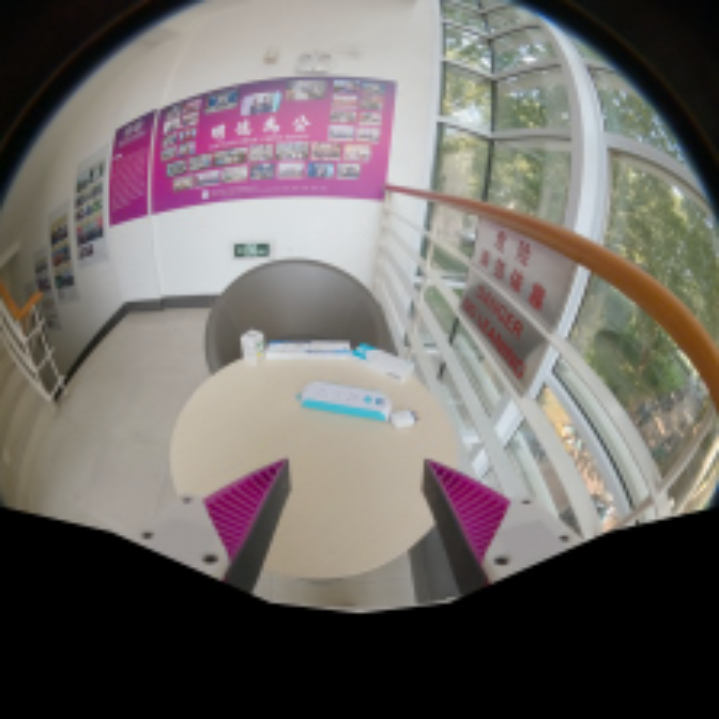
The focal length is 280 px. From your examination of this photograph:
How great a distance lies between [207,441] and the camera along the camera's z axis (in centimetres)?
48.5

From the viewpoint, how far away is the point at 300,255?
234.1 cm

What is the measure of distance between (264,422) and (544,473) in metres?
2.04

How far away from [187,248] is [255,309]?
1.66 metres

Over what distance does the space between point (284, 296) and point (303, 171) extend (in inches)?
53.76

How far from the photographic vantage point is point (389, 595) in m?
0.86

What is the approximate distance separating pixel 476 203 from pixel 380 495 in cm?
76.2

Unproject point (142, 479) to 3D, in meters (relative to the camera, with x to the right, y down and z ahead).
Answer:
(-1.164, 0.651, 1.039)

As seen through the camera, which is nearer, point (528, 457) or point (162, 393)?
point (162, 393)

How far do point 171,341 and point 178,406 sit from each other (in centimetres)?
82.6

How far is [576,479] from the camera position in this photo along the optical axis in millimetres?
345

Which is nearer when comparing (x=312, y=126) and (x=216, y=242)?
(x=312, y=126)

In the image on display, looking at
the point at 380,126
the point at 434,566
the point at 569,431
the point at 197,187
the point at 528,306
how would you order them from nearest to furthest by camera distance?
the point at 528,306
the point at 434,566
the point at 569,431
the point at 380,126
the point at 197,187

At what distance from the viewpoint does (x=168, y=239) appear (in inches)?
80.36

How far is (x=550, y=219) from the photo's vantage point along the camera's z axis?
142.4cm

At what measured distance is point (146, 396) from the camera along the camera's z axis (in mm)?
1506

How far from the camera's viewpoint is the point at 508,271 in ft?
1.88

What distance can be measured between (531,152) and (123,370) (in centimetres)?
365.5

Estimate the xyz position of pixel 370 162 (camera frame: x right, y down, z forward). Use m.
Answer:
(0.088, -1.601, 1.880)

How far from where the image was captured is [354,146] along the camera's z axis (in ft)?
5.86

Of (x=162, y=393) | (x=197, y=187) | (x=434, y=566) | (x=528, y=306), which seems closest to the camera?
(x=528, y=306)

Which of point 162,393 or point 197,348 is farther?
point 197,348

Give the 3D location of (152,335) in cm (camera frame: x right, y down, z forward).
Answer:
(-192.5, -21.4, 207.1)
